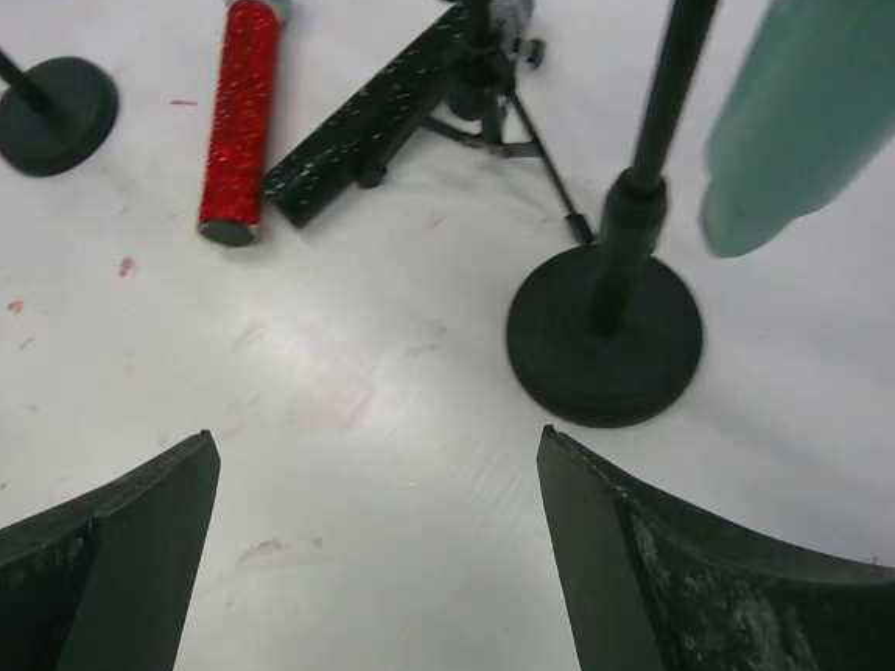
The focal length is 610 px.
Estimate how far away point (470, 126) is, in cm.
41.7
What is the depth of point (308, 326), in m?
0.397
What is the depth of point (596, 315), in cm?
32.6
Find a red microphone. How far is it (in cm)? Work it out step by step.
Location: (246, 24)
Edge pixels: (216, 113), (270, 120)
Span in the image = √((270 - 216)² + (120 - 113)²) = 54 px
Real span ≈ 3.7 cm
Distance = focal length · real span / span in the image = 610 · 3.7 / 54 = 41.8 cm
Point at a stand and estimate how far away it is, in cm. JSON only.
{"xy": [56, 115], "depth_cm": 48.4}
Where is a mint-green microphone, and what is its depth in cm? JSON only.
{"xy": [807, 117], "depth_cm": 11.9}
